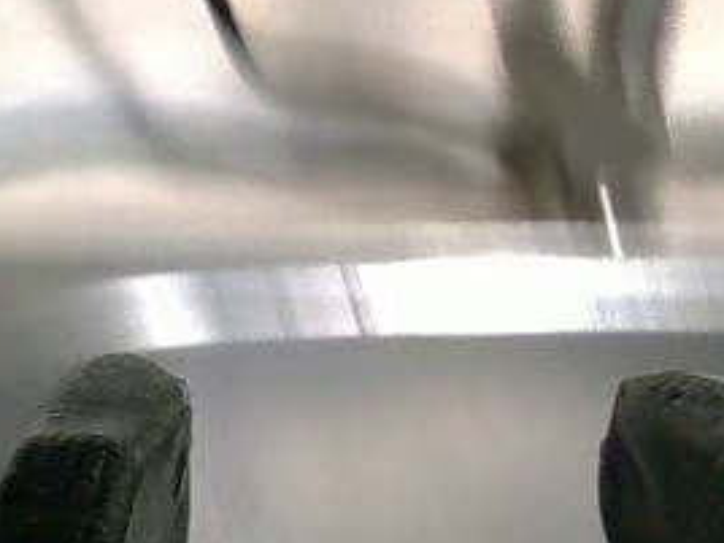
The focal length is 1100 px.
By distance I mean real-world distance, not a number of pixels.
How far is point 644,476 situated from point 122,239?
289mm

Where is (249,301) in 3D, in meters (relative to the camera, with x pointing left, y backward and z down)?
(0.036, -0.342, 0.010)

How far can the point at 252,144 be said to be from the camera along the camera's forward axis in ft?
1.349

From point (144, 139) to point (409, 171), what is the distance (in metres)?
0.100

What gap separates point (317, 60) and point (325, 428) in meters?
0.143

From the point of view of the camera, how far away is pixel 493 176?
1.323 feet

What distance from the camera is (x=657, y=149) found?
13.04 inches

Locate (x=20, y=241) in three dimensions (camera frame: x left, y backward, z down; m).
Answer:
(0.113, -0.355, -0.010)

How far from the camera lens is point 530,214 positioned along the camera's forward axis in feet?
1.240

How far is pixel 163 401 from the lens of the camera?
0.087 meters

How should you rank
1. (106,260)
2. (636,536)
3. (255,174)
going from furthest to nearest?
(255,174) > (106,260) > (636,536)

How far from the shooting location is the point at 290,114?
1.355ft

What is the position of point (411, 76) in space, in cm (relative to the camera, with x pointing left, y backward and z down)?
(-1.8, -41.6, -7.3)

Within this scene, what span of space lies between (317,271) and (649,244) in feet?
0.365

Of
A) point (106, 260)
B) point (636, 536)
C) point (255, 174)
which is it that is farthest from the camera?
point (255, 174)

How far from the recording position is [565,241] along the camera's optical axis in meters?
0.364

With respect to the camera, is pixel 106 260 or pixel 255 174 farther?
pixel 255 174

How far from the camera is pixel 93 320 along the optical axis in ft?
1.078

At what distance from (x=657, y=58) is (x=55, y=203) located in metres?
0.207

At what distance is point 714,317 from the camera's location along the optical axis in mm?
357

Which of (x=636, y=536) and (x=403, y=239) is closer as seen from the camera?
(x=636, y=536)

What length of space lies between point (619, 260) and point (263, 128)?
0.466 feet
